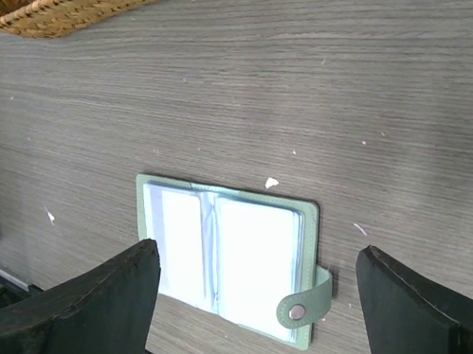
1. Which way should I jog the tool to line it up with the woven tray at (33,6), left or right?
It's left for the woven tray.
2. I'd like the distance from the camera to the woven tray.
It's roughly 26.6cm from the lens.
